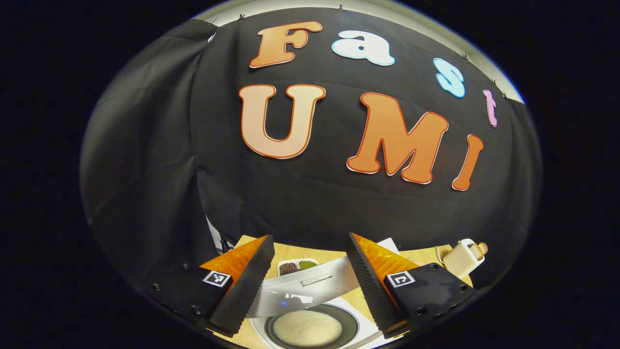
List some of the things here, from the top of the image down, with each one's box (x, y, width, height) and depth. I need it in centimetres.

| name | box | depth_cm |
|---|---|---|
| orange letter | [239, 84, 87, 75] | 47.0 |
| orange letter | [347, 93, 102, 91] | 43.1 |

